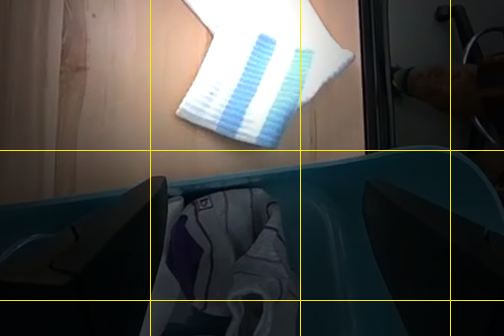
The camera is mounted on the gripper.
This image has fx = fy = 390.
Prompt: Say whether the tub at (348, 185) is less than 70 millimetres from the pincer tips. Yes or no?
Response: no

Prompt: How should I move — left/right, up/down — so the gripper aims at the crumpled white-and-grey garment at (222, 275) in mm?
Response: Move 16 millimetres left and 109 millimetres down.

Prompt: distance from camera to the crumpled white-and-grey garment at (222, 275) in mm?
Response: Estimated at 240 millimetres.

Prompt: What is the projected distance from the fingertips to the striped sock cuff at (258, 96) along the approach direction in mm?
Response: Around 170 millimetres forward.

